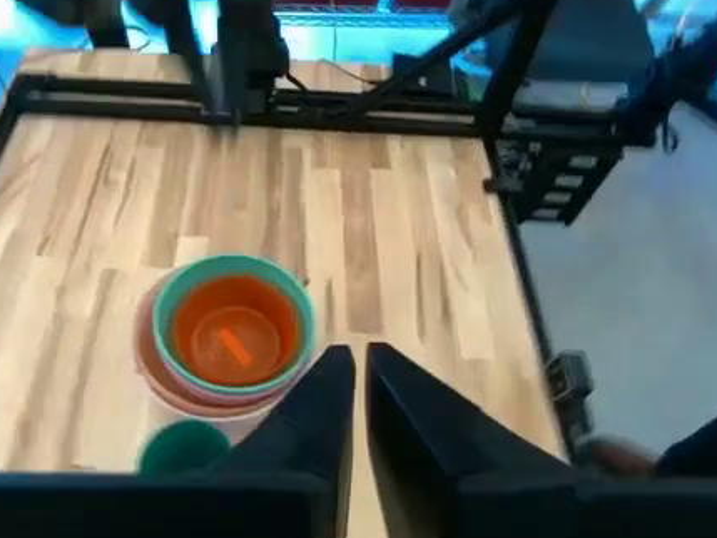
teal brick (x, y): teal brick not found
